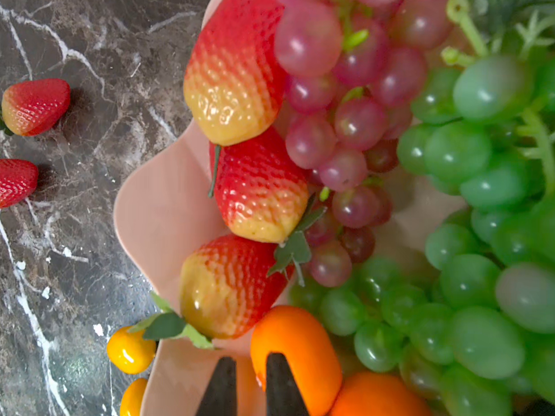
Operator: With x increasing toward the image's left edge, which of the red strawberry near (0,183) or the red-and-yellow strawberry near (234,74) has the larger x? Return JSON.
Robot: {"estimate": "the red strawberry"}
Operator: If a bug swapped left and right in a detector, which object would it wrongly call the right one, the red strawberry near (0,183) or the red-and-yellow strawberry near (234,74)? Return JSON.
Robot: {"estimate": "the red strawberry"}
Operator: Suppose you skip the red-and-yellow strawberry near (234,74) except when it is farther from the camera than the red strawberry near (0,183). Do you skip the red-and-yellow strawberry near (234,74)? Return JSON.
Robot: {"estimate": "yes"}
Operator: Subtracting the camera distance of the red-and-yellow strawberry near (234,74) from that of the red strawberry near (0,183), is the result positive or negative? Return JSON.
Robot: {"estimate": "positive"}
